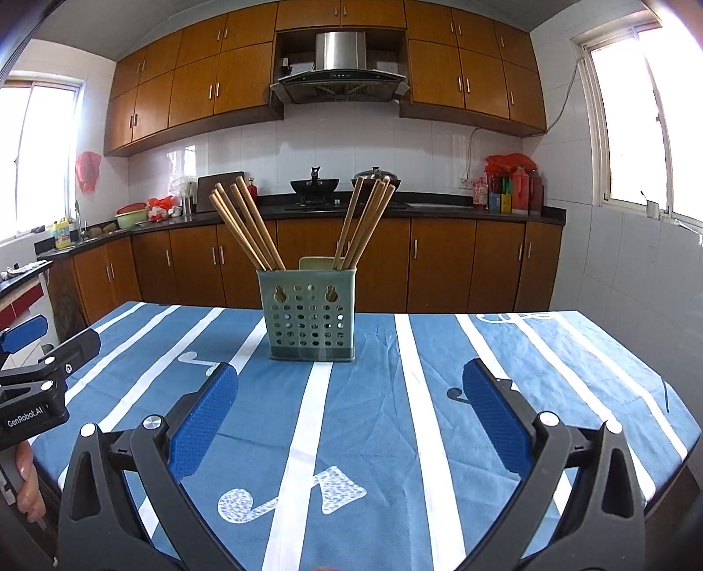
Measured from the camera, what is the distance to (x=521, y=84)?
131.1 centimetres

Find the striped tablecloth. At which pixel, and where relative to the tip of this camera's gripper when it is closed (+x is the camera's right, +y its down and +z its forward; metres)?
(374,421), offset (0.025, 0.119, 0.153)

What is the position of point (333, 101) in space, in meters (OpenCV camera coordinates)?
(-0.139, -1.403, 1.727)

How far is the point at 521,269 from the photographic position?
1.572 meters

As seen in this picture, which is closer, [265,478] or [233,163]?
[265,478]

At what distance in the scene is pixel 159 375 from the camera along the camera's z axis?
327 mm

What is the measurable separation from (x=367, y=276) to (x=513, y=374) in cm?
126.8

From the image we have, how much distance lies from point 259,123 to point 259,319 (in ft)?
6.250

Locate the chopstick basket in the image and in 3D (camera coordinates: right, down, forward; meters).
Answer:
(309,314), at (-0.057, 0.040, 0.372)

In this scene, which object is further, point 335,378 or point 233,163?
point 233,163

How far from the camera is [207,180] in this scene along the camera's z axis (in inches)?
72.41

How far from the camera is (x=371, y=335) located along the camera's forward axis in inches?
18.62

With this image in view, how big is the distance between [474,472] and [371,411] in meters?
0.143

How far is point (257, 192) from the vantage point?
1.944 metres

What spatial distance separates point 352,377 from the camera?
363 mm

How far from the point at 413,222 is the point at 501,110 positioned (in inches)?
44.67

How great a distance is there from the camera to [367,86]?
1.444 m

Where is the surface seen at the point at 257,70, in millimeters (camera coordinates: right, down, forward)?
(-628, -1437, 1303)

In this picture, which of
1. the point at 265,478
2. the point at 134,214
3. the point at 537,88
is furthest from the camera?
the point at 134,214
